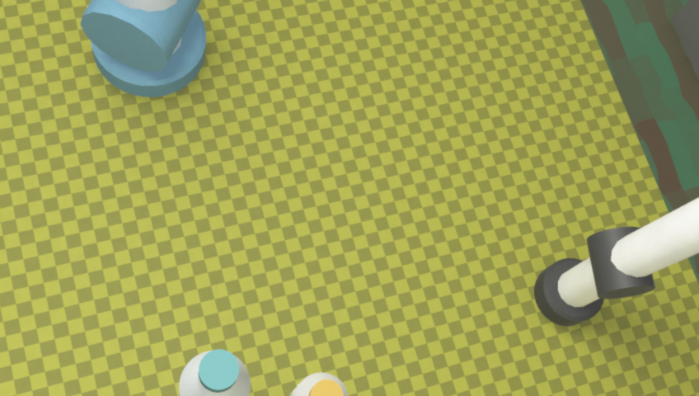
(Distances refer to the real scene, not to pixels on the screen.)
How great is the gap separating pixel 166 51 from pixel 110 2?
69 millimetres

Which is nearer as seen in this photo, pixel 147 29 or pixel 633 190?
pixel 147 29

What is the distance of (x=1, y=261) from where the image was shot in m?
0.871

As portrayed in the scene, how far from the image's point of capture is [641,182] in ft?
3.386

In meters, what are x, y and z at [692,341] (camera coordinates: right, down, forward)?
(0.387, 0.161, 0.975)

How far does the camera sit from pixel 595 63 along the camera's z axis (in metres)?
1.078

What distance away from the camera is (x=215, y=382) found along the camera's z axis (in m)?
0.643

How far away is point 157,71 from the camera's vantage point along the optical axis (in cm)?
93.2

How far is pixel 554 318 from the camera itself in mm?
937

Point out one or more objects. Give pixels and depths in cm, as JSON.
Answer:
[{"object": "bottle", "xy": [215, 375], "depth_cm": 64.4}]

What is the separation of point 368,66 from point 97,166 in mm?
329

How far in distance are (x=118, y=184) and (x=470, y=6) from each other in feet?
1.574

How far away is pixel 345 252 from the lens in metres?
0.938

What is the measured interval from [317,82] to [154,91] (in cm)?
18.6

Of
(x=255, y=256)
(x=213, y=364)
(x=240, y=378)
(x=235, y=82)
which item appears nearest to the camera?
(x=213, y=364)

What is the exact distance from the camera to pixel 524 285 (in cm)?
96.2

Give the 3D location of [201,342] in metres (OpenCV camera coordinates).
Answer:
(-0.150, 0.147, 0.879)

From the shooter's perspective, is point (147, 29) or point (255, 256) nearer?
point (147, 29)
